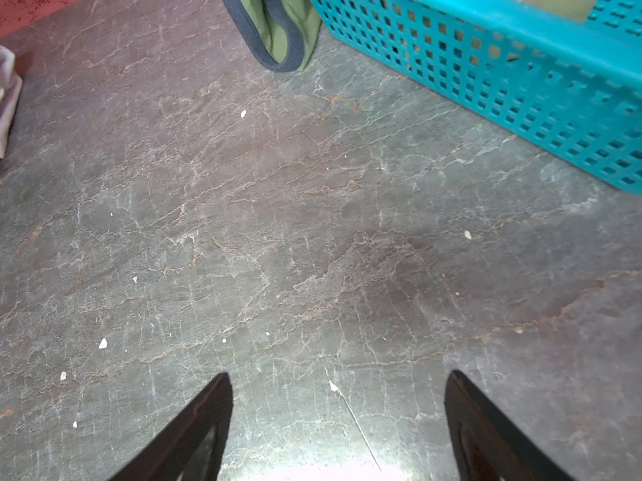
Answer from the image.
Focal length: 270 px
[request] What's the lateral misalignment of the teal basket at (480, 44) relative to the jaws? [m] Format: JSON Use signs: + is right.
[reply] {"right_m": 0.080}
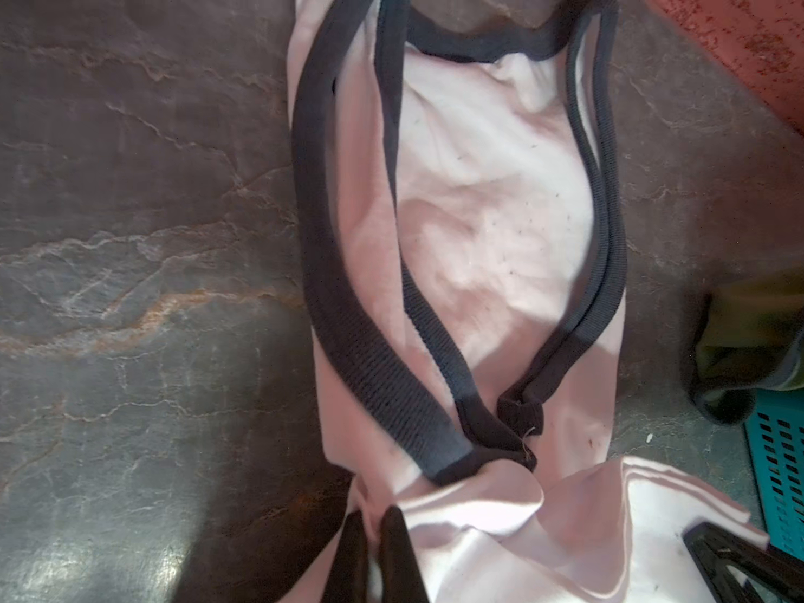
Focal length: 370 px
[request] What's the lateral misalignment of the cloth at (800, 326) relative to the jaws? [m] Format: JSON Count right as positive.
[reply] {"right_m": 0.284}
